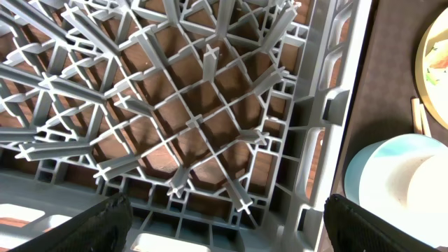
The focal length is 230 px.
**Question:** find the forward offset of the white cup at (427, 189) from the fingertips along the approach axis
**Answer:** Approximately 7 cm.

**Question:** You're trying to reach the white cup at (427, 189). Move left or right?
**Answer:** Going by the photo, right.

